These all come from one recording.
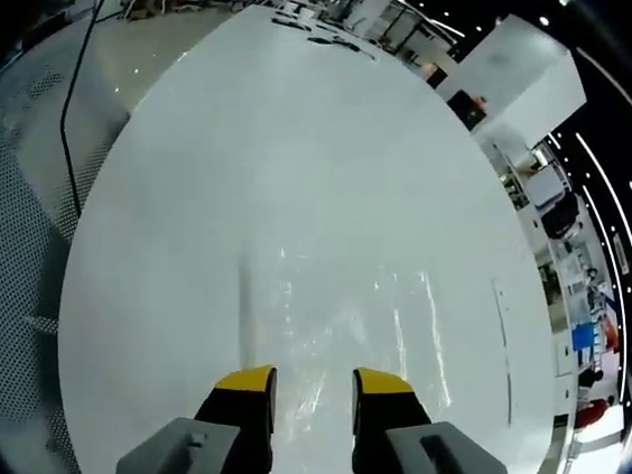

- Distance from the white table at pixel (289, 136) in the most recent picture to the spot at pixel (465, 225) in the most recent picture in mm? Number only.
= 337
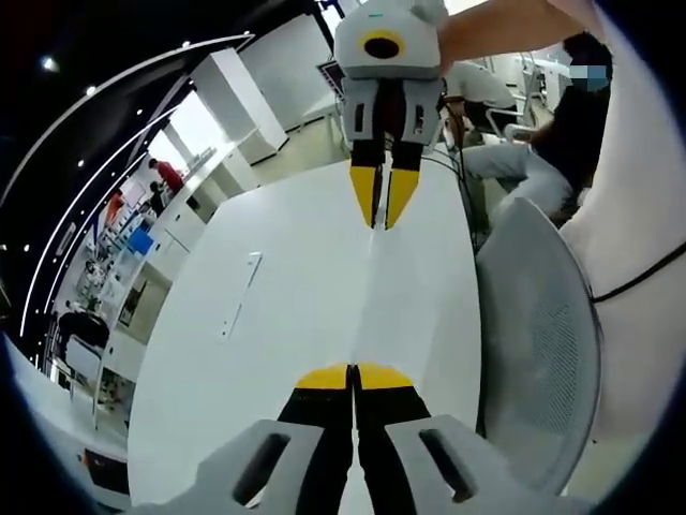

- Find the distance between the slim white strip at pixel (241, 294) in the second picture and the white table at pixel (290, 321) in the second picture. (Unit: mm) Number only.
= 215
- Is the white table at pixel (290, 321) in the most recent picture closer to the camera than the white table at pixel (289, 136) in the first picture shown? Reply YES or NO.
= NO
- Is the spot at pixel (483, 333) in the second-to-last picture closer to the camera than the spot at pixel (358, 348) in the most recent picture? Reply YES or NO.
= YES
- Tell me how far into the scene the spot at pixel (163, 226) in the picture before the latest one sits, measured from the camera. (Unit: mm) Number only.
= 155
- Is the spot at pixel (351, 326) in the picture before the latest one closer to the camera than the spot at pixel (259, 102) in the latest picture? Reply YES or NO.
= YES
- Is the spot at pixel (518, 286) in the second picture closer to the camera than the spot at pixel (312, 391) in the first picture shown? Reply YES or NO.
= NO
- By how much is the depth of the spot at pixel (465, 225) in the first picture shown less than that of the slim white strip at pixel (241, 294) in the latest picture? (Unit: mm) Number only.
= 218
